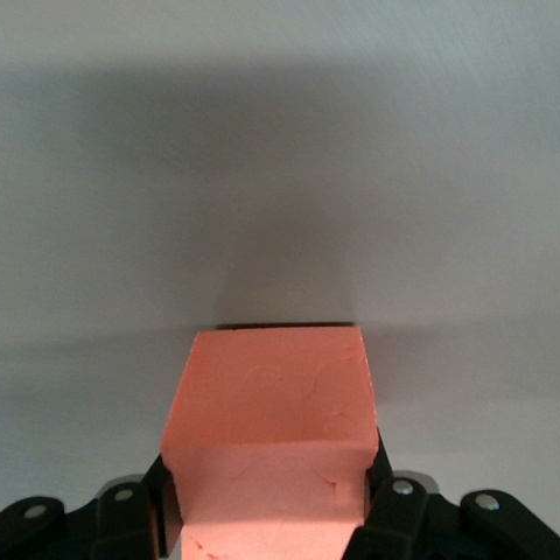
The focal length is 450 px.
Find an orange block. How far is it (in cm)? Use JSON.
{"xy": [271, 442], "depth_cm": 12.1}
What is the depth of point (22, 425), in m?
0.20
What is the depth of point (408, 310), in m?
0.17
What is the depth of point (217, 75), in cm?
13.8
